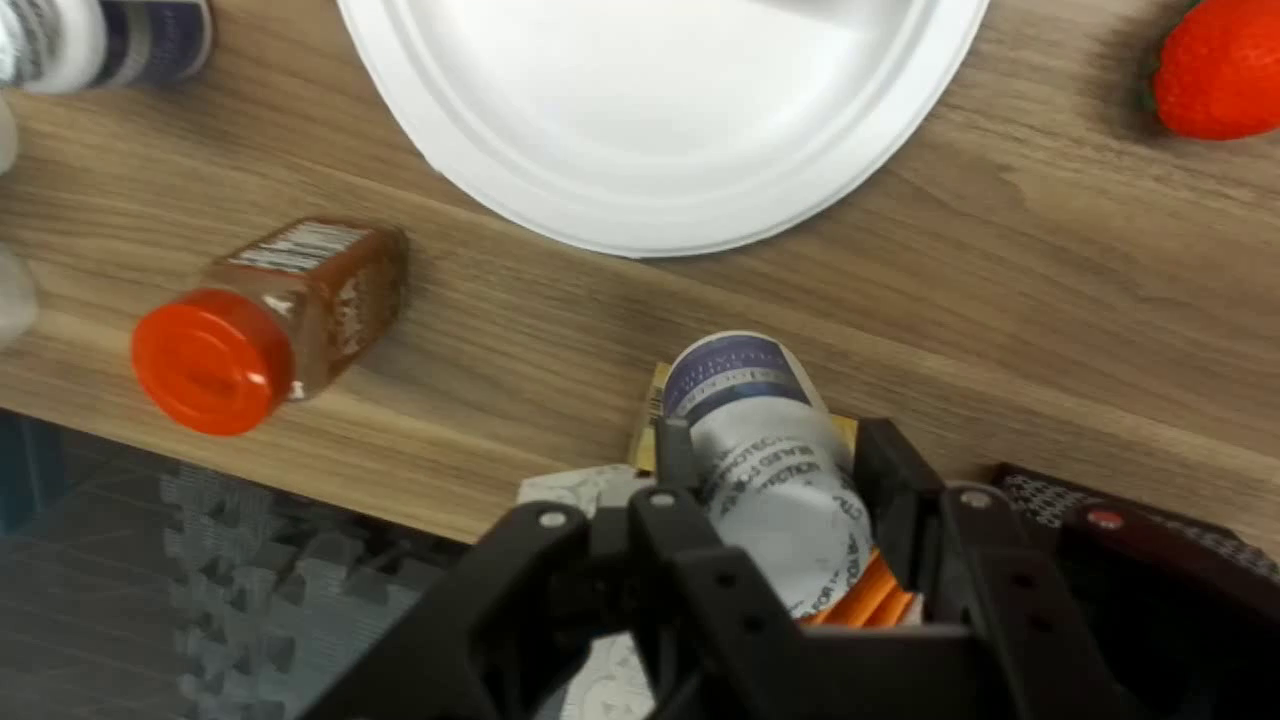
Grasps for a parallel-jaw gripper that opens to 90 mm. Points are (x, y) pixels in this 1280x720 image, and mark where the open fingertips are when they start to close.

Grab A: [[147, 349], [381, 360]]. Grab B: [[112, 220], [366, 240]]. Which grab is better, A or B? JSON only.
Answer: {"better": "A", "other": "slips"}

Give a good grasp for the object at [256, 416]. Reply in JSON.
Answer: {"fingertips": [[229, 242], [310, 417]]}

